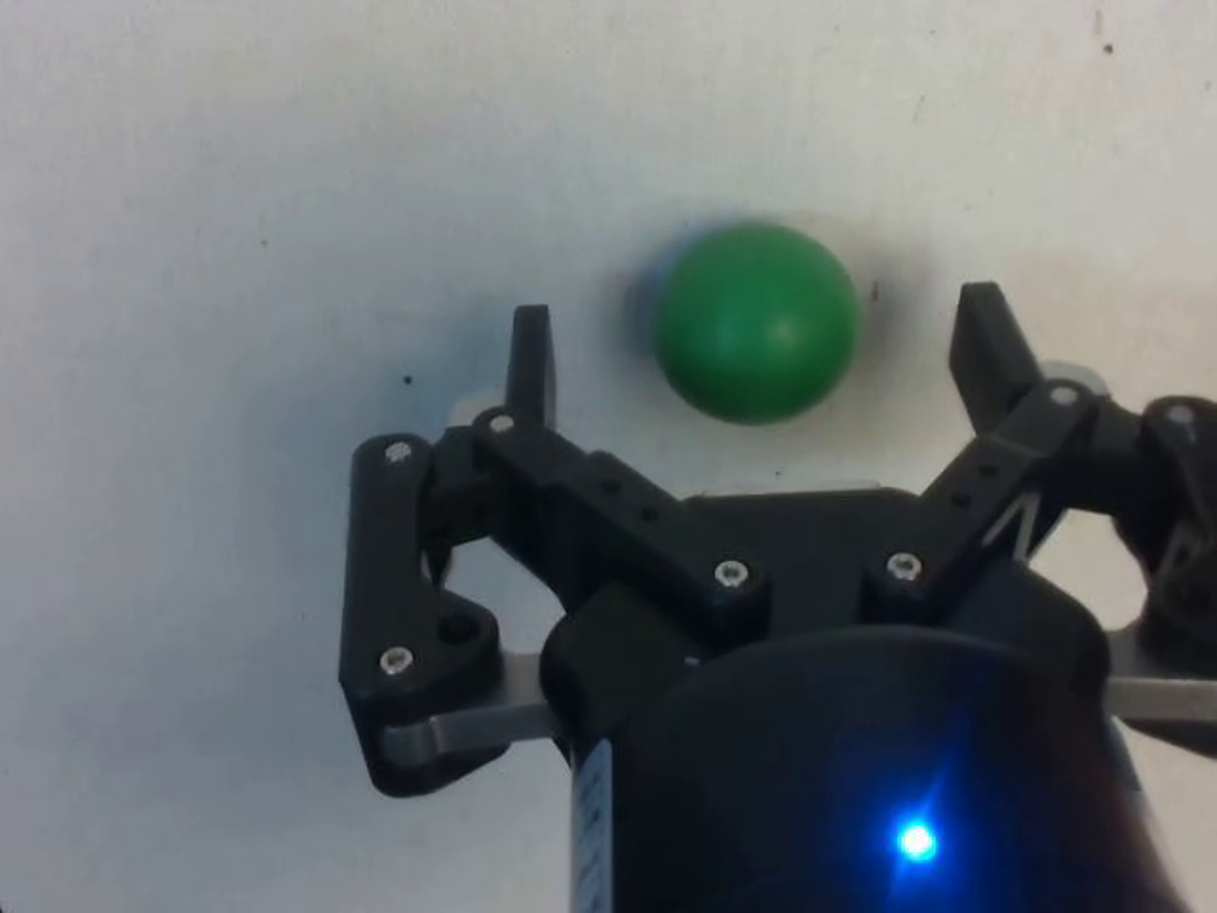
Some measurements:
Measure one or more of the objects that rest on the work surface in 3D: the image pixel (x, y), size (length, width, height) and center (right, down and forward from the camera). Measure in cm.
green ball: [757, 324]; [4.1, 3.3, 4.1]; [3.1, -3.3, 24.7] cm

